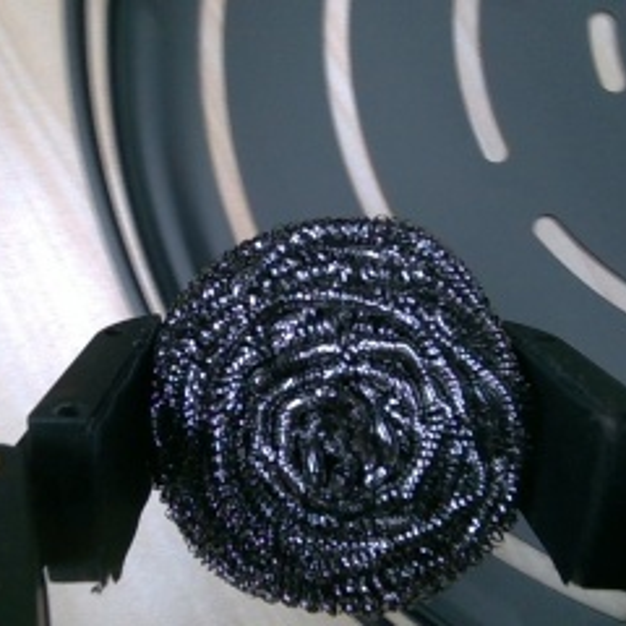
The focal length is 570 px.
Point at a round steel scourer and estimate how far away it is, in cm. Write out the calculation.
Location: (337, 400)
Opposite edges: (152, 416), (517, 416)
Apparent span = 517 - 152 = 365 px
Real span ≈ 4.7 cm
Distance from the camera = focal length · real span / apparent span = 570 · 4.7 / 365 = 7.3 cm
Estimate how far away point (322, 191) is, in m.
0.176
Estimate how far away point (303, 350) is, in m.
0.069
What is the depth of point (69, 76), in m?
0.187
